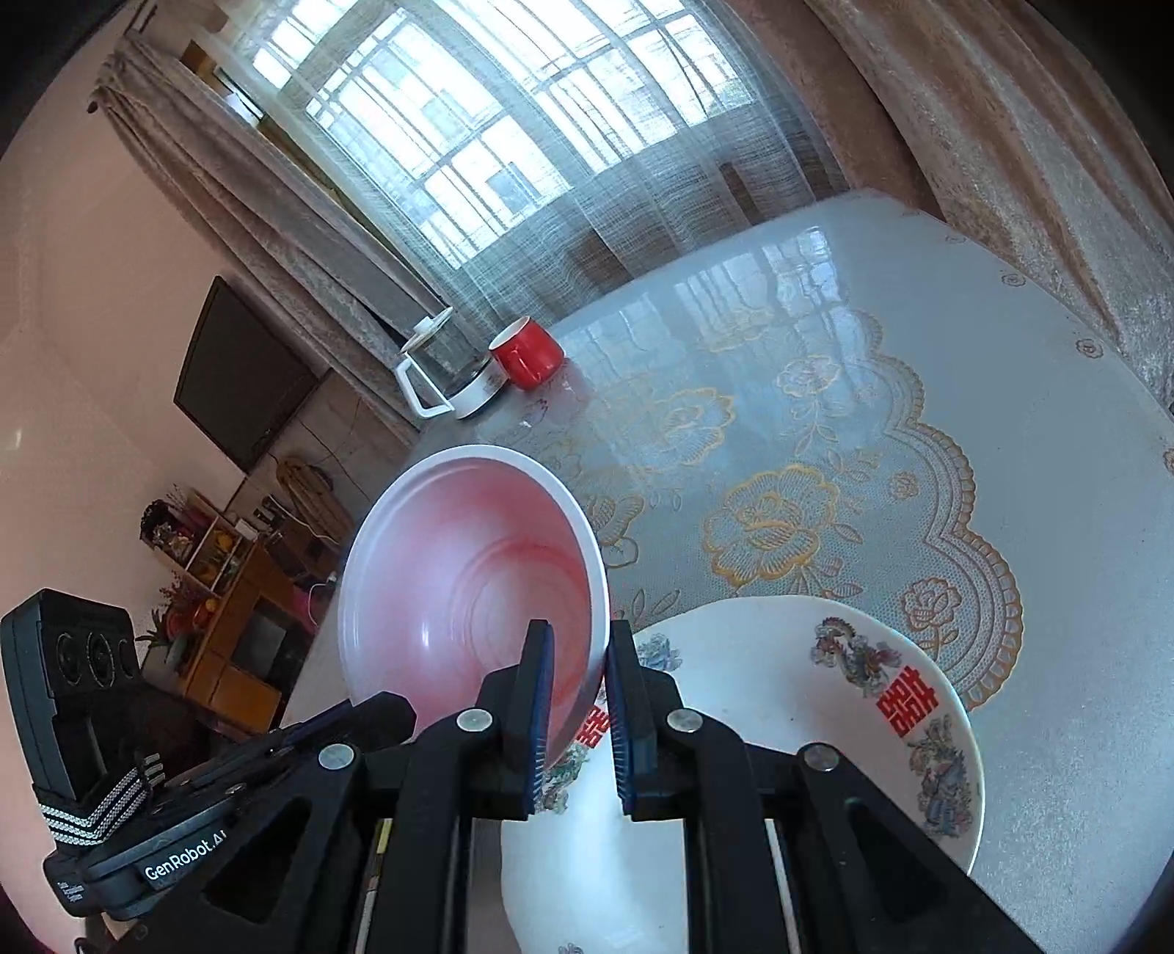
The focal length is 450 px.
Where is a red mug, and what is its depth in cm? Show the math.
Location: (523, 349)
Edges: (505, 371), (550, 335)
Size in the image = √((550 - 505)² + (371 - 335)²) = 58 px
Actual size ≈ 8.3 cm
Depth = focal length × actual size / size in the image = 450 × 8.3 / 58 = 64.4 cm
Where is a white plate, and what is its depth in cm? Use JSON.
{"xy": [776, 667], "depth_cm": 16.9}
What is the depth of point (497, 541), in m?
0.18
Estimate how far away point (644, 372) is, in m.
0.48
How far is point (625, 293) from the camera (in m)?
0.71
